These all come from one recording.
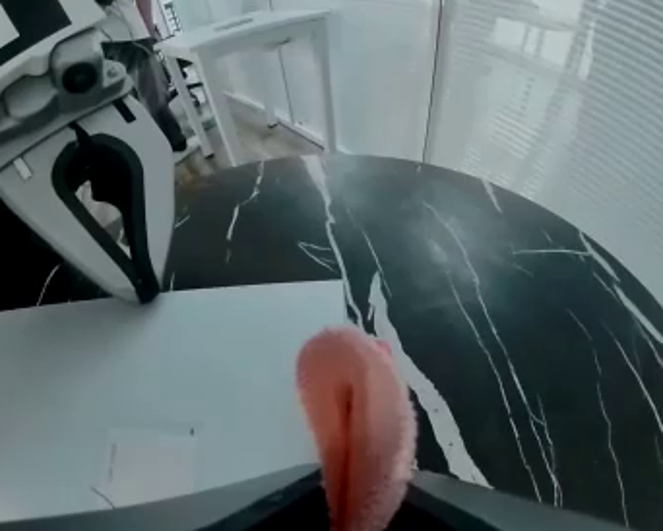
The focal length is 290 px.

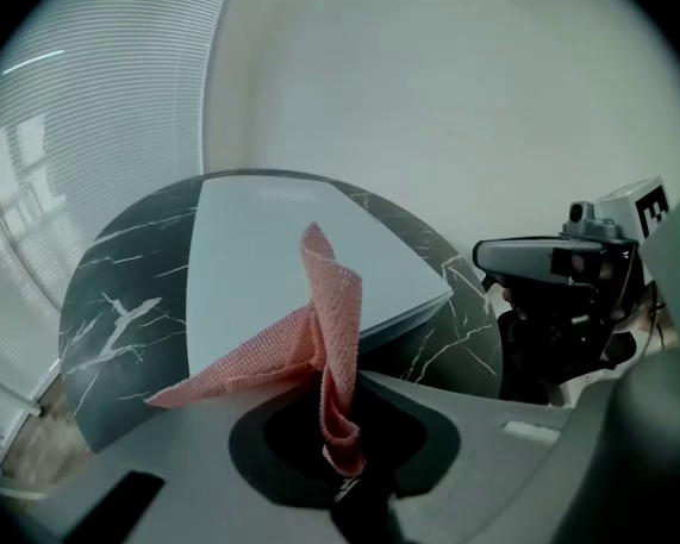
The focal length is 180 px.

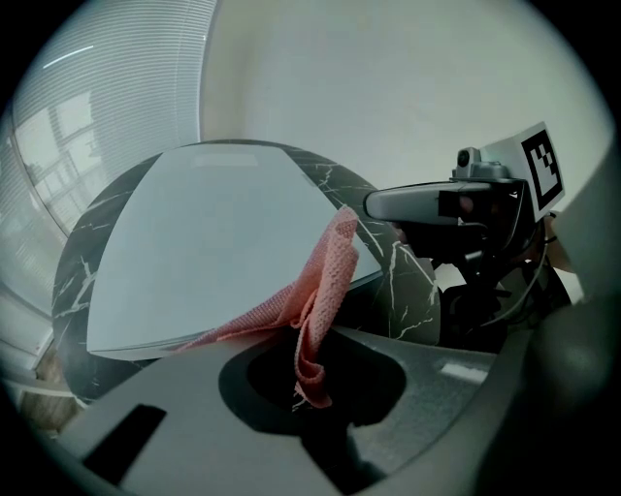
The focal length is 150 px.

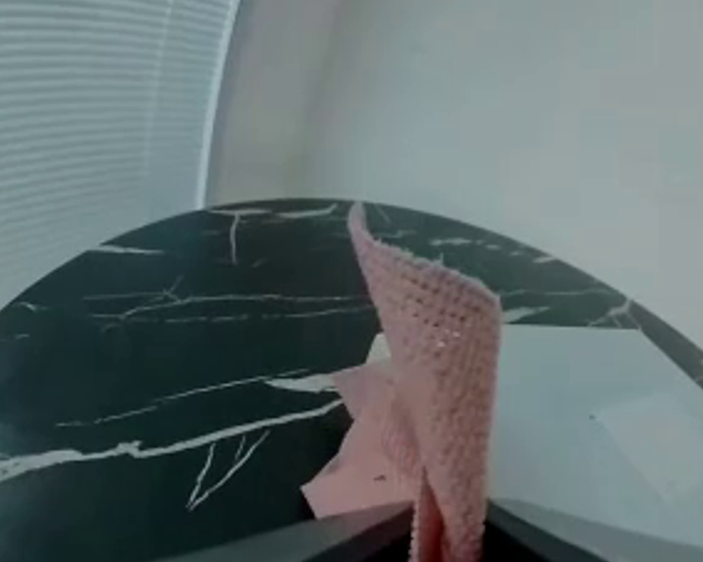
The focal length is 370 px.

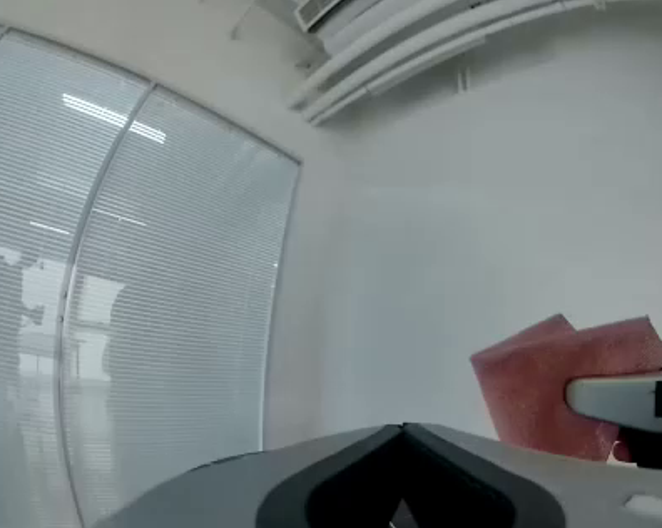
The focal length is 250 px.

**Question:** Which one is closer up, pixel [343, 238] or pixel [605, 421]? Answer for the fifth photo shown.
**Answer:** pixel [605, 421]

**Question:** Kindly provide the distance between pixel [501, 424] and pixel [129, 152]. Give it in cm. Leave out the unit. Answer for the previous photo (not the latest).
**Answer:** 99.4

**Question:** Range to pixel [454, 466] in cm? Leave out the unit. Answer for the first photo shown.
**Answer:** 13.7

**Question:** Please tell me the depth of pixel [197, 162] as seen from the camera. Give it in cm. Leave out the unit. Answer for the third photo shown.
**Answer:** 15.3

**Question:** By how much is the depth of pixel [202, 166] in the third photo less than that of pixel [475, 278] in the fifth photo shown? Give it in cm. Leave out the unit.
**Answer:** 77.3

